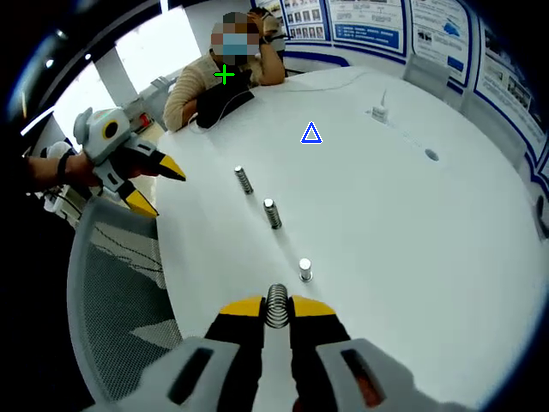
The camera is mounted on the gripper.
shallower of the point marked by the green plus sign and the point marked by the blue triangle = the point marked by the blue triangle
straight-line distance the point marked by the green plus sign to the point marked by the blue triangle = 20.2 inches
